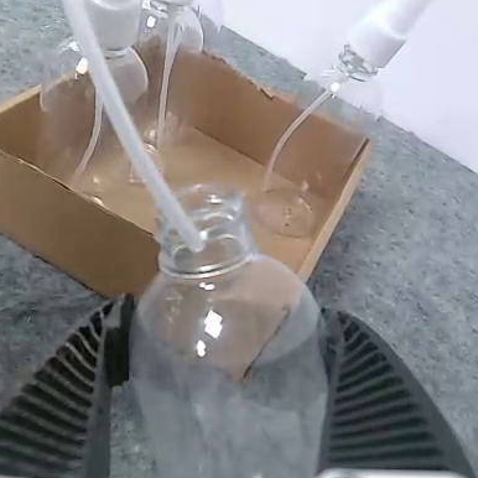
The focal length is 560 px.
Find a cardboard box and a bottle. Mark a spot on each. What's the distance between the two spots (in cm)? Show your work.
Cardboard box: at (19, 193), depth ≈ 23.6 cm
Bottle: at (228, 370), depth ≈ 12.0 cm
Offset in the image plane ≈ 9.6 cm
Depth offset = 23.6 - 12.0 = 11.6 cm
Distance = √(offset in the image plane² + depth offset²) = √(9.6² + 11.6²) = 15.1 cm
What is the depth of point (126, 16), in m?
0.19
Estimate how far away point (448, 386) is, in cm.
27.1
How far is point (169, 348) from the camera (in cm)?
12.4
